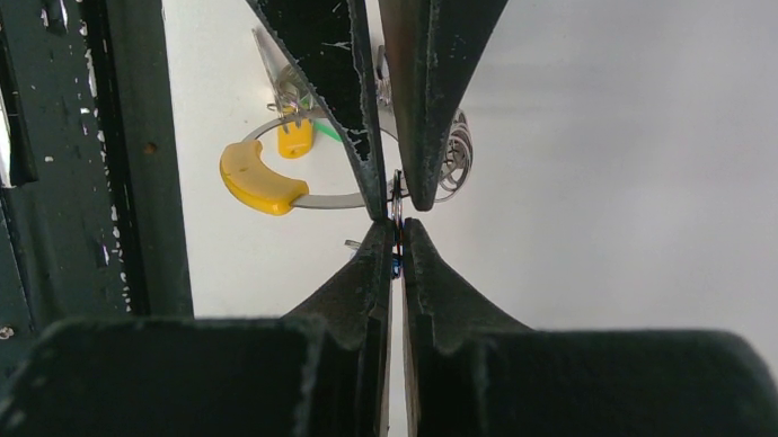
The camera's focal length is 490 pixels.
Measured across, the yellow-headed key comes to 0.9 inches.
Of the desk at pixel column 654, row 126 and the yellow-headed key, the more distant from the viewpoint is the desk.
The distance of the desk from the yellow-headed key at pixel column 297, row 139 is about 10.8 inches.
